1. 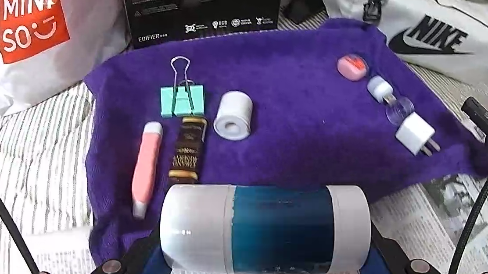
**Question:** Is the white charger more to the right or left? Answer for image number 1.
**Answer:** right

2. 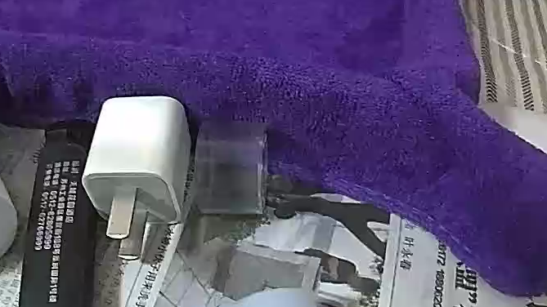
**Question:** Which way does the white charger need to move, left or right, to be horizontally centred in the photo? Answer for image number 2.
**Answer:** right

